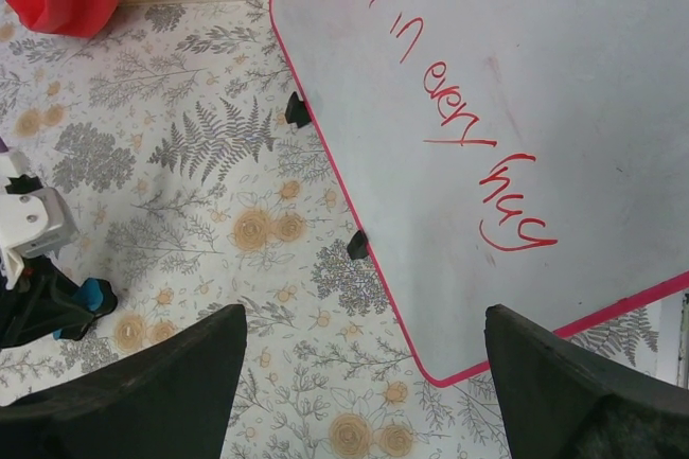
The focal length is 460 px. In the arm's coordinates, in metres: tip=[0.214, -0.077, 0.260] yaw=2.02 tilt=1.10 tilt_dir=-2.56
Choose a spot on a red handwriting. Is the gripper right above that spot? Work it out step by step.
Red handwriting: at (498, 177)
Where the gripper would land: (434, 336)
Gap right in the picture ≈ 0.048 m
Gap up in the picture ≈ 0.083 m
Picture right, in the arm's axes = (cos(yaw), sin(yaw)) = (cos(2.02), sin(2.02)) = (-0.434, 0.901)
Picture up, in the arm's axes = (-sin(yaw), cos(yaw)) = (-0.901, -0.434)
Move = gap right · picture right + gap up · picture up = 0.048 · (-0.434, 0.901) + 0.083 · (-0.901, -0.434) = (-0.096, 0.007) m
New position = tip + move = (0.214, -0.077) + (-0.096, 0.007) = (0.118, -0.070) m
Length of the move = √((-0.096)² + 0.007²) = 0.096 m
Lined up (within 0.02 m)? 0.096 ≥ 0.02, so no
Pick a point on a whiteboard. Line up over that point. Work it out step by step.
Whiteboard: at (622, 103)
Where the gripper would land: (434, 336)
Gap right in the picture ≈ 0.094 m
Gap up in the picture ≈ 0.085 m
Picture right, in the arm's axes = (cos(yaw), sin(yaw)) = (cos(2.02), sin(2.02)) = (-0.434, 0.901)
Picture up, in the arm's axes = (-sin(yaw), cos(yaw)) = (-0.901, -0.434)
Move = gap right · picture right + gap up · picture up = 0.094 · (-0.434, 0.901) + 0.085 · (-0.901, -0.434) = (-0.117, 0.048) m
New position = tip + move = (0.214, -0.077) + (-0.117, 0.048) = (0.097, -0.029) m
Length of the move = √((-0.117)² + 0.048²) = 0.126 m
Lined up already (within 0.02 m)? 0.126 ≥ 0.02, so no
